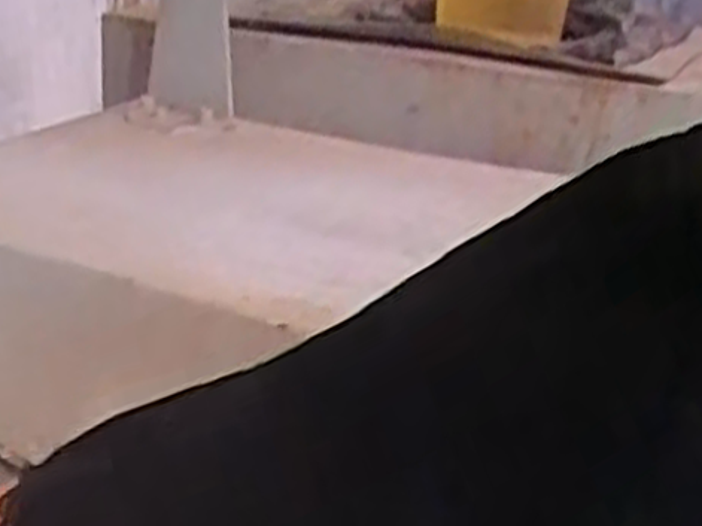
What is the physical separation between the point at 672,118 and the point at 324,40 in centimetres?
27.3

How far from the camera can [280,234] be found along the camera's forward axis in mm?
660

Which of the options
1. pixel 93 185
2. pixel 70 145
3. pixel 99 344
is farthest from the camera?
pixel 70 145

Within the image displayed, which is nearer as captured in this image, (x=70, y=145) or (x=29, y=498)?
(x=29, y=498)

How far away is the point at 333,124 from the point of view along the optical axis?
87.8cm

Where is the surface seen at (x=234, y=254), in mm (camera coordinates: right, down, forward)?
(-65, -5, 622)

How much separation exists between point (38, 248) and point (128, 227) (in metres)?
0.05

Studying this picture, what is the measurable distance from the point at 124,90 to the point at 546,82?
1.203 ft

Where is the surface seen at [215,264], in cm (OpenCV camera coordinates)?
(-7.3, 0.1, 60.3)

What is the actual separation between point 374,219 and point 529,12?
26.6cm

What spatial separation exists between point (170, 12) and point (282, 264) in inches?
14.14

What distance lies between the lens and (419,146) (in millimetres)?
853

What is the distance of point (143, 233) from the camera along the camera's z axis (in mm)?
621

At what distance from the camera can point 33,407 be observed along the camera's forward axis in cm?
57.9

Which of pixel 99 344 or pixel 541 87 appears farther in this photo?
pixel 541 87

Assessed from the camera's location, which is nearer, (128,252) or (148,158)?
(128,252)

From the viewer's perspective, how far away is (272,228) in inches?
26.12

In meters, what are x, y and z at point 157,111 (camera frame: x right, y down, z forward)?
(-0.153, -0.121, 0.878)

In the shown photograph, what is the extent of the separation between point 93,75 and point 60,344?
1709 millimetres

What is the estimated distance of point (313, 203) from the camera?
706 mm

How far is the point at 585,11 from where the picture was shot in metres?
0.94

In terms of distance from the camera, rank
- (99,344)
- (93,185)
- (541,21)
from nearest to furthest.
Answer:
(99,344), (93,185), (541,21)

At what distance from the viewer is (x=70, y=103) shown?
83.67 inches
